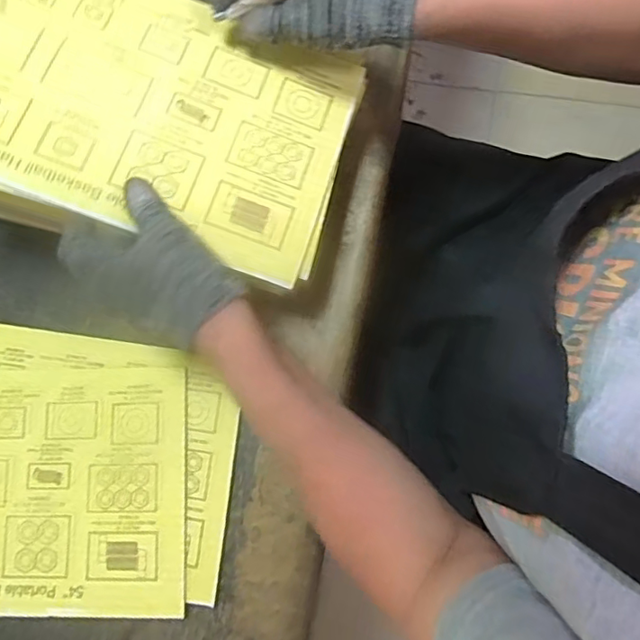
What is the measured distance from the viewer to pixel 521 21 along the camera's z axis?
0.32 metres

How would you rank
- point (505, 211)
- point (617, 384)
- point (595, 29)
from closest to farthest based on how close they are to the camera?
point (617, 384)
point (595, 29)
point (505, 211)

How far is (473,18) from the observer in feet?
1.06

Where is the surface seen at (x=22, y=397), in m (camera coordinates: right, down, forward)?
(-0.241, 0.059, 0.430)

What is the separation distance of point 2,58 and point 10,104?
34mm

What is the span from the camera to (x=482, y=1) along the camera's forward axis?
315 mm

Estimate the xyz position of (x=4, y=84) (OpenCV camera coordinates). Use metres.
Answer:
(-0.211, -0.158, 0.329)

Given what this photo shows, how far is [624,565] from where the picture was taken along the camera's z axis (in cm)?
20.5

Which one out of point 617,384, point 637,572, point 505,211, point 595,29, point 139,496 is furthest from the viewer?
point 505,211

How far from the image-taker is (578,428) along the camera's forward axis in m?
0.25

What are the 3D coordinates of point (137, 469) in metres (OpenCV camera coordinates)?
(-0.142, 0.111, 0.423)

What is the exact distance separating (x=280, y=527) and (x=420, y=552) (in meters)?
0.13

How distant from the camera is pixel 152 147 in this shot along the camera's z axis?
0.35 metres

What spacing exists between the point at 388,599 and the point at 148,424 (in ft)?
0.71

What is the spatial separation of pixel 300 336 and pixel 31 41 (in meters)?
0.29

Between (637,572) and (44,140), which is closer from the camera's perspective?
(637,572)

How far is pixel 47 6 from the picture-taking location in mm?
339

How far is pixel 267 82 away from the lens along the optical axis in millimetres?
375

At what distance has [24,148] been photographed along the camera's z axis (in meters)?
0.33

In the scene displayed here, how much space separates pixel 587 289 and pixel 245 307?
0.619ft

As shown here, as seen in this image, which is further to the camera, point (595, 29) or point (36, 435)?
point (36, 435)

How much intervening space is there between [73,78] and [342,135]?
19.2 centimetres

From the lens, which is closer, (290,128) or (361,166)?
(290,128)
